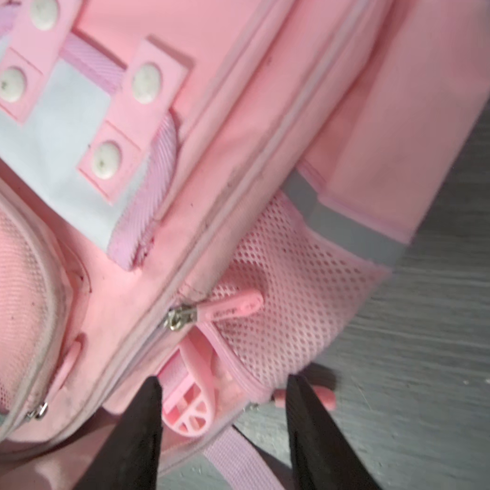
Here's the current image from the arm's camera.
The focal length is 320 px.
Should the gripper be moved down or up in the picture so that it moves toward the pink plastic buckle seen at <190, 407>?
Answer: down
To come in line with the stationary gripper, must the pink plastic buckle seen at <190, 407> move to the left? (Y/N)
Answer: N
